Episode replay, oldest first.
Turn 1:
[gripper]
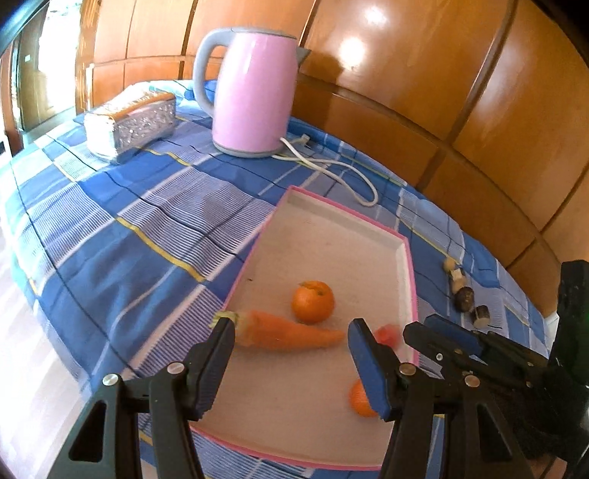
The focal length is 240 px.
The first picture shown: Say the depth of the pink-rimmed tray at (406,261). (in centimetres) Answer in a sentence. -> It's roughly 29.3 centimetres from the lens.
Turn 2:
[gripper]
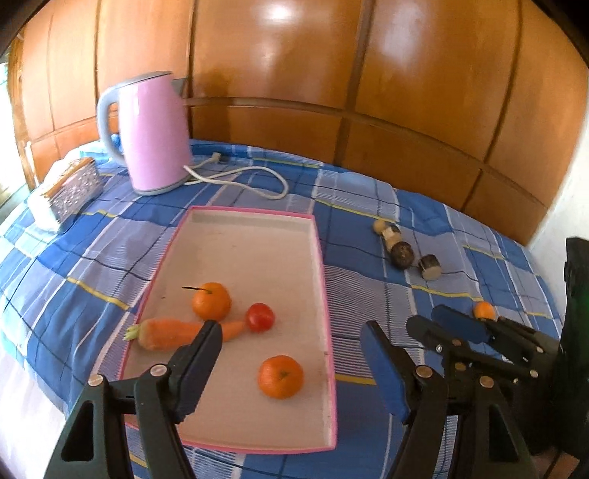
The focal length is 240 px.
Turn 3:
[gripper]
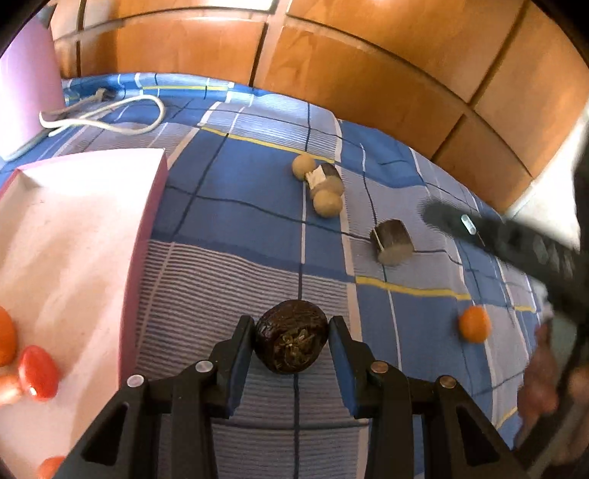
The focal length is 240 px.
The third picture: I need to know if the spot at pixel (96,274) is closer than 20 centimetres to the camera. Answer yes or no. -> Yes.
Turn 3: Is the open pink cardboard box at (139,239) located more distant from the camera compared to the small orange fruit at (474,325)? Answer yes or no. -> No.
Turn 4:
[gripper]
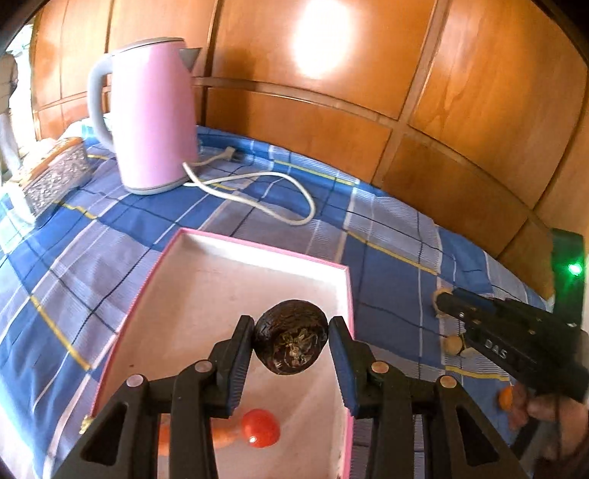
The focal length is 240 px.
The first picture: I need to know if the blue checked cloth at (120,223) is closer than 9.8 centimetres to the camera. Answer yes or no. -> No.
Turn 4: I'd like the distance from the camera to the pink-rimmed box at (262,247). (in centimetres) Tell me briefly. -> About 24.1 centimetres.
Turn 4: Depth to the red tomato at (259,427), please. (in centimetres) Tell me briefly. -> Somewhere near 12.1 centimetres.
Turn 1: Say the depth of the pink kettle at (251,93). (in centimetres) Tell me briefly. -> Roughly 32.8 centimetres from the viewpoint.
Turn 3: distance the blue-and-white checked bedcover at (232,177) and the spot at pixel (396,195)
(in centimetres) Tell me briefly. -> Approximately 20.2 centimetres.
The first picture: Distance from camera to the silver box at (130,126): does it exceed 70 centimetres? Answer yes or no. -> No.
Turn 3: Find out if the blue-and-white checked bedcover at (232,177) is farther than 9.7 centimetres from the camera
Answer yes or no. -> Yes.
